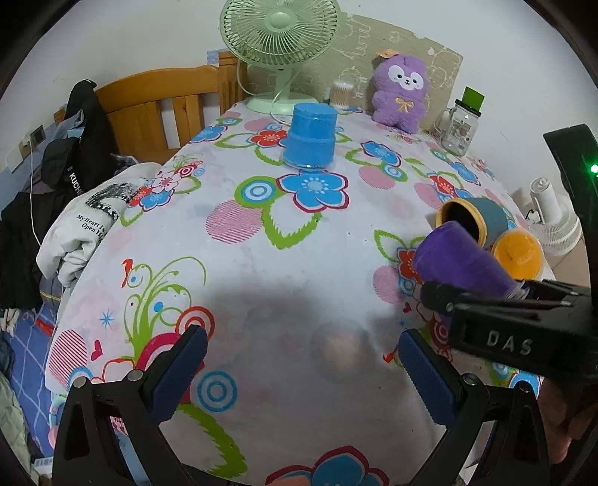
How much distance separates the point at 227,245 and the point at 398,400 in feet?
0.612

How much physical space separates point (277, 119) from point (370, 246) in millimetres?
342

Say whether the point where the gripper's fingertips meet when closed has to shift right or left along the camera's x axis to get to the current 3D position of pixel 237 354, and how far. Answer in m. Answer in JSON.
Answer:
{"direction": "left", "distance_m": 0.043}

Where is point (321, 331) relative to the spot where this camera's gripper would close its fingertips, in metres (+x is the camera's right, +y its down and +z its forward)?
(0.015, 0.015, 0.029)

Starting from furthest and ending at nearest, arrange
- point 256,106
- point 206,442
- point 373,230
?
1. point 256,106
2. point 373,230
3. point 206,442

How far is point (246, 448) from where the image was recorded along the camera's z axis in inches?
4.08

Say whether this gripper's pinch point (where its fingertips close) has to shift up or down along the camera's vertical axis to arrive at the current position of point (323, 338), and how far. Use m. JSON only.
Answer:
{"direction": "down", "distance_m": 0.020}

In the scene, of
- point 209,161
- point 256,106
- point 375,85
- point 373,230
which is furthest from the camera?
point 375,85

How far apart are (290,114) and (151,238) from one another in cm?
38.6

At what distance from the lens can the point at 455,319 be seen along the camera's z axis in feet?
0.266

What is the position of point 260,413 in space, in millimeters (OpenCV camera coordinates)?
(-26, 96, 120)

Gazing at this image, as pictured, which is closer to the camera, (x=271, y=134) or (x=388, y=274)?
(x=388, y=274)

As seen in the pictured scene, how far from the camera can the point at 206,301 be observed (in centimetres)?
16.2

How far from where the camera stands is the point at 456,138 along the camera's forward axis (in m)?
0.401

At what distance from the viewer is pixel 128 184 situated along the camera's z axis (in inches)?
15.23

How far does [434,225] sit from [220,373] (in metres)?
0.272

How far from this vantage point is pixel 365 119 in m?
0.462

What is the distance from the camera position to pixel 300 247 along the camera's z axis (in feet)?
0.665

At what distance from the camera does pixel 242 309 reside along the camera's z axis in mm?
162

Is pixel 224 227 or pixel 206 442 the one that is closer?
pixel 206 442

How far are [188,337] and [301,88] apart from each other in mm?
646

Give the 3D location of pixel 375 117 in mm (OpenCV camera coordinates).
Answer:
(178, -345, 455)

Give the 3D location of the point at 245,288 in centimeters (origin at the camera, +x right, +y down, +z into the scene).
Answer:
(-4.3, 2.1, 17.3)

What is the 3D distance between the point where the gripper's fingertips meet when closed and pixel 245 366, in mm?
51

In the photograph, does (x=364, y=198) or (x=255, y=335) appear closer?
(x=255, y=335)

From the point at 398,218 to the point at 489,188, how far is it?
1.125 feet

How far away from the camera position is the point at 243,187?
24.7 centimetres
